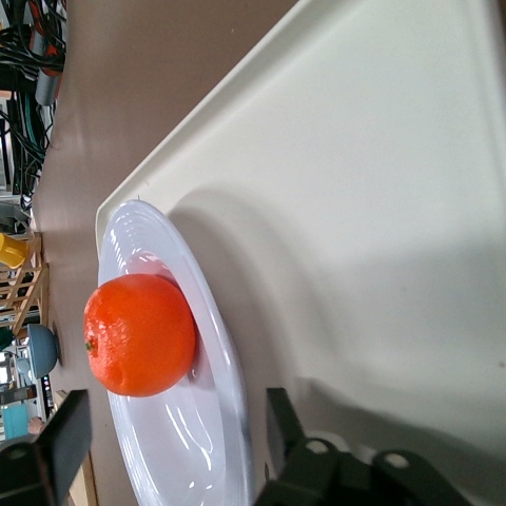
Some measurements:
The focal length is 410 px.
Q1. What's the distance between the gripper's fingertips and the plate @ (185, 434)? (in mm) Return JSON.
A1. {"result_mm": 135}

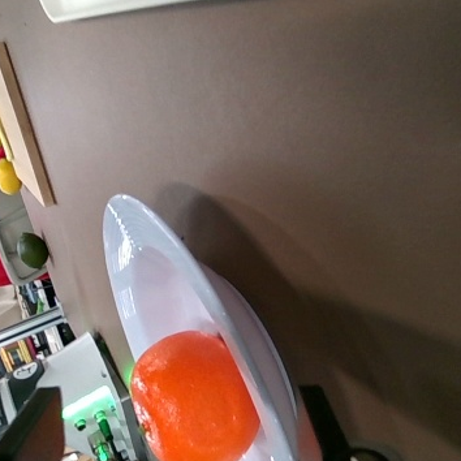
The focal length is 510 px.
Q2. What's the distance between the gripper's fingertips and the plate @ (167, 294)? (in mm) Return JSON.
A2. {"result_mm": 151}

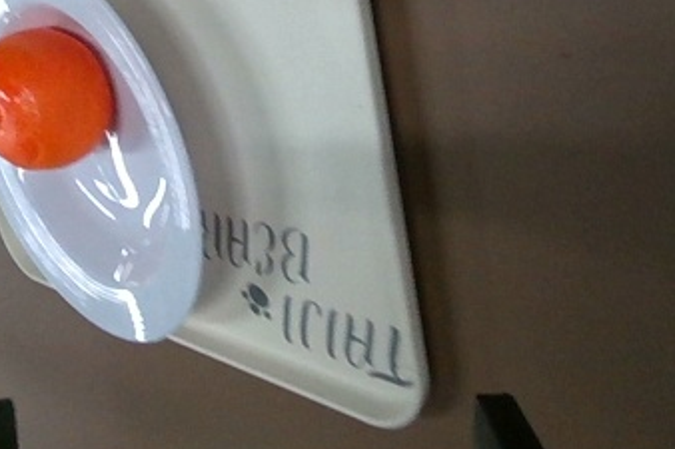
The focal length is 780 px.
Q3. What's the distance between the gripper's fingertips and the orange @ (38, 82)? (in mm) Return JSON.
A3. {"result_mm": 255}

